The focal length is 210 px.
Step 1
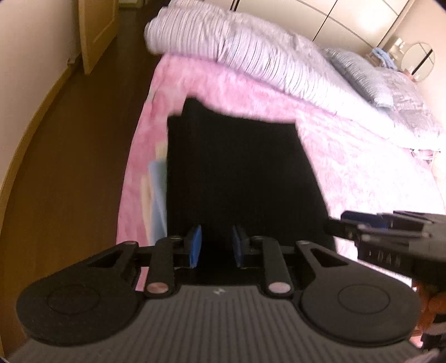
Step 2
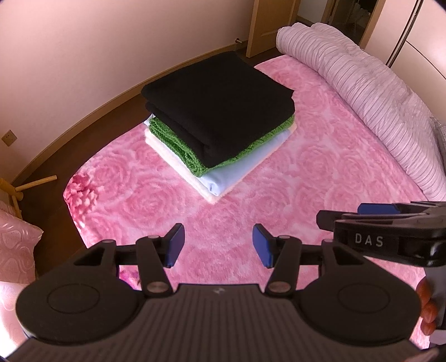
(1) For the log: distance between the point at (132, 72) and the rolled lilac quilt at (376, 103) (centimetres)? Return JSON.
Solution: {"value_cm": 145.5}
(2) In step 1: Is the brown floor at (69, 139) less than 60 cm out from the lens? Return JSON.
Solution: {"value": false}
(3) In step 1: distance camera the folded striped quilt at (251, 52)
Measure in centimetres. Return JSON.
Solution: {"value_cm": 57.1}
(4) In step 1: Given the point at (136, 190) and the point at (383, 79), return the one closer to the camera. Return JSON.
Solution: {"value": "point at (136, 190)"}
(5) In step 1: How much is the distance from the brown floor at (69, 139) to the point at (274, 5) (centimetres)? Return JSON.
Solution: {"value_cm": 199.2}
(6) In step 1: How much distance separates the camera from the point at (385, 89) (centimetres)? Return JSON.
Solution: {"value_cm": 74.7}
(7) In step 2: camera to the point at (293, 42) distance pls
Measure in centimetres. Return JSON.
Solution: {"value_cm": 68.2}
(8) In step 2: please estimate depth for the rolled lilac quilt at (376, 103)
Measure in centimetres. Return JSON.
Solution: {"value_cm": 52.7}
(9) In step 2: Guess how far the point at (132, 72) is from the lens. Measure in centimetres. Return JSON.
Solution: {"value_cm": 125.3}
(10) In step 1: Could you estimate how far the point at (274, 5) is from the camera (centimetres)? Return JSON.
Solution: {"value_cm": 135.6}
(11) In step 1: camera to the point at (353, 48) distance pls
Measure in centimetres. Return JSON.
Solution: {"value_cm": 164.7}
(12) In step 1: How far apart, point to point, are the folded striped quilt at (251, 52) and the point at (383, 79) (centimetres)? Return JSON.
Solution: {"value_cm": 85.9}
